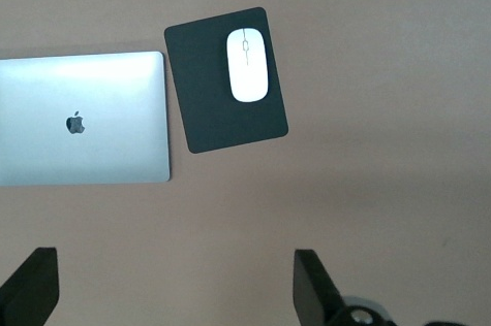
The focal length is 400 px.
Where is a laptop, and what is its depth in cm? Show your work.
Location: (74, 120)
Edges: (71, 55), (78, 184)
Size in pixels = sqrt((78 - 71)^2 + (184 - 55)^2) = 129 px
Physical size: about 21.3 cm
Depth = focal length * physical size / size in pixels = 400 * 21.3 / 129 = 66.0 cm
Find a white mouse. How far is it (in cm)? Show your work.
Location: (246, 53)
Edges: (244, 28), (251, 101)
Size in pixels = sqrt((251 - 244)^2 + (101 - 28)^2) = 73 px
Physical size: about 11.2 cm
Depth = focal length * physical size / size in pixels = 400 * 11.2 / 73 = 61.4 cm
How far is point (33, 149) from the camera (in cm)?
66.7
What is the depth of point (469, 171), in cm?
63.5
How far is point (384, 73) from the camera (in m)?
0.628
